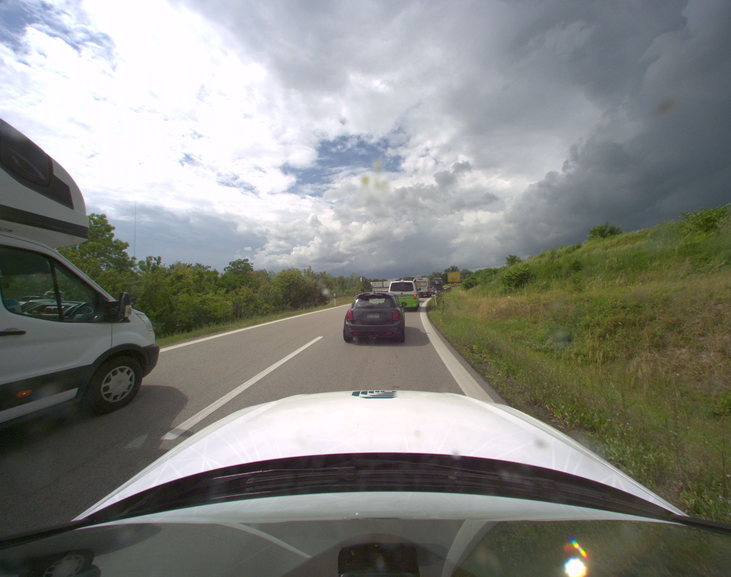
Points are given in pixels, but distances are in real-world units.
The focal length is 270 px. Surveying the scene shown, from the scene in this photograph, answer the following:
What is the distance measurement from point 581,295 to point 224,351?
11.8 m

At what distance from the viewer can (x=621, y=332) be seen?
22.2 feet

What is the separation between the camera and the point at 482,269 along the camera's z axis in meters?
63.0

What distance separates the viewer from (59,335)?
9.62 feet

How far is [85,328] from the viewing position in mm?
3207

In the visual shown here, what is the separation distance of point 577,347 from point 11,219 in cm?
962

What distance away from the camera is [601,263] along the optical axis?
17.0m

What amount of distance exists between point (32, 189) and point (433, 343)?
289 inches

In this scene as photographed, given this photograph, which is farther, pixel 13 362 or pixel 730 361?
pixel 730 361

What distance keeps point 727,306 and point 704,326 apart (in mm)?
600

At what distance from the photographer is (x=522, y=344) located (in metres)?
8.18

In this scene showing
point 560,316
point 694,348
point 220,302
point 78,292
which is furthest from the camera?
point 220,302

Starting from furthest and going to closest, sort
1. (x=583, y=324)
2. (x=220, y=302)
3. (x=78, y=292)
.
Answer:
1. (x=220, y=302)
2. (x=583, y=324)
3. (x=78, y=292)

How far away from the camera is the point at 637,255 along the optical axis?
583 inches

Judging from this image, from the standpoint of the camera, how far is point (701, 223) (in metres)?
16.6

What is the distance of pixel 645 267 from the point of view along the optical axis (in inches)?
536

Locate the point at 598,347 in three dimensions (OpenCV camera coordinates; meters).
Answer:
(5.68, 1.49, 6.84)

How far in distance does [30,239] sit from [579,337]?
33.5 feet

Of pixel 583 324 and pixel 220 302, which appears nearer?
pixel 583 324

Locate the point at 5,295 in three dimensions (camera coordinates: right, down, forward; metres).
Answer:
(-3.82, 0.09, 2.86)

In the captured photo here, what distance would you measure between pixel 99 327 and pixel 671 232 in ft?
99.5

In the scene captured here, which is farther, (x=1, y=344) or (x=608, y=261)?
(x=608, y=261)

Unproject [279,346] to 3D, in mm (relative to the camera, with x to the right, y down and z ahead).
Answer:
(-2479, 1591, 7455)
